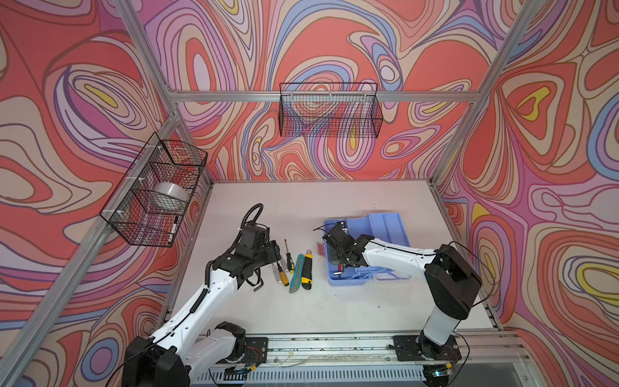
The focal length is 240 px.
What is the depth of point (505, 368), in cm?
72.6
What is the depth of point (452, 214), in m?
1.139
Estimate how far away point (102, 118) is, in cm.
64.4
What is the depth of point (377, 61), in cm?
86.7
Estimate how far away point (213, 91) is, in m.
0.921
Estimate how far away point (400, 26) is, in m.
0.785
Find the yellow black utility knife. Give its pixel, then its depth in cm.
(307, 281), 88.0 cm
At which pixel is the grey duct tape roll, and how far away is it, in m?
(174, 190), 0.751 m
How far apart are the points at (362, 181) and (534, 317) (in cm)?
81.8
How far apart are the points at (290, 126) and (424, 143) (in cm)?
64.3
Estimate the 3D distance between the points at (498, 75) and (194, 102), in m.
1.155
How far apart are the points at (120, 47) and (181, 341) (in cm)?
84.1
